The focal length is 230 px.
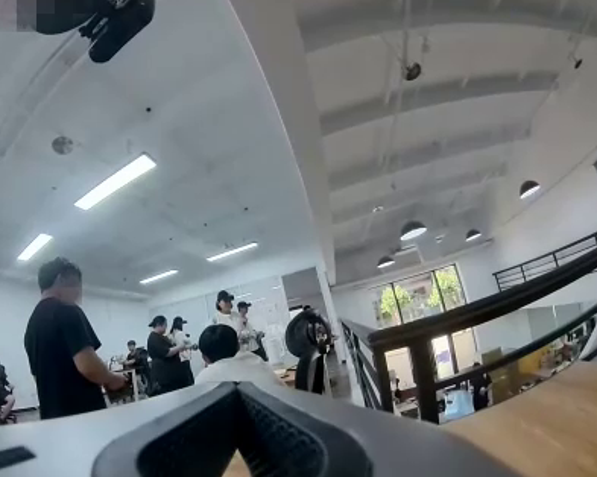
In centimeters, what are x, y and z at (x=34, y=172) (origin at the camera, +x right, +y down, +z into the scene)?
(-346.3, -109.4, 180.7)

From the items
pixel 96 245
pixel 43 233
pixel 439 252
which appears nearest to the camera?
pixel 43 233

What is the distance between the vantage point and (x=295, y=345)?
0.789m

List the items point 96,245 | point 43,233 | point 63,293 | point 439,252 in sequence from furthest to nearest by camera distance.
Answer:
1. point 439,252
2. point 96,245
3. point 43,233
4. point 63,293

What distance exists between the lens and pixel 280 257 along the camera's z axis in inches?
220.80

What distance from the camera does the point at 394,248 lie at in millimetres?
7083

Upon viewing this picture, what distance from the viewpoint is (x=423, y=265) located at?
6670mm

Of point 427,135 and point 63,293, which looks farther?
point 427,135

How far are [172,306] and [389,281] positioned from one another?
20.160 ft

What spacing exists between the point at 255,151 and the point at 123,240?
3537 millimetres

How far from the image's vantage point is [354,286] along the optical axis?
672.7 cm

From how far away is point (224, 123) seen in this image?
2716mm

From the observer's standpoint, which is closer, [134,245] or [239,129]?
[239,129]

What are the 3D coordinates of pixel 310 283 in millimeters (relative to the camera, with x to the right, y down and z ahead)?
(302, 1036, 5365)

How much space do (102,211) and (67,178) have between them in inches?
39.74

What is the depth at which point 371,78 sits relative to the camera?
281.9 centimetres

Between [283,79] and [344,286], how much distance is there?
20.411ft

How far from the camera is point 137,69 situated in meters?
1.652

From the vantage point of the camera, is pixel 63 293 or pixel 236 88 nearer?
pixel 63 293

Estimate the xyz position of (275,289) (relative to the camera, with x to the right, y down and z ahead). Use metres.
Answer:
(-0.507, 1.185, 5.268)

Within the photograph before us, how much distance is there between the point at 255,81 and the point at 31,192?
3626 millimetres

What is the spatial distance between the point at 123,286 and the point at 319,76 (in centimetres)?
611.7

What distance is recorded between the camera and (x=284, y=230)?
5903 millimetres
